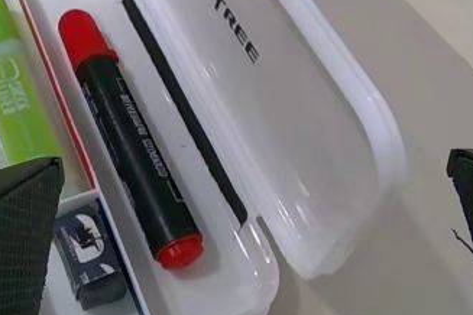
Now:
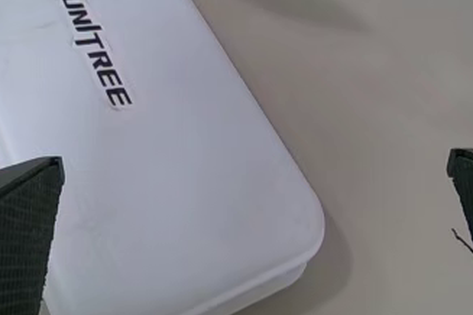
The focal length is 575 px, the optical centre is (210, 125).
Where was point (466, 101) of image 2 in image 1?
[437, 133]
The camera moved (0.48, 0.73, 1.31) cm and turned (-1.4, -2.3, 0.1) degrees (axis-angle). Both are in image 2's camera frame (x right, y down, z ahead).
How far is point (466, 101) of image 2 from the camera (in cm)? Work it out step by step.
In image 1: (437, 133)
Lens distortion: small
Corrected for the turn = (437, 133) rotated by (1.4, 2.3, -0.1) degrees = (464, 119)
Disparity in y = 119 - 101 = 18 px
Pixels from centre = 119 - 125 = -6 px
Depth = (focal length · move down - pixels from centre · move ahead) / disparity = (575 · 0.73 - (-6) · 1.31) / 18 = (419.75 - (-7.86)) / 18 = 427.61 / 18 = 23.8 cm
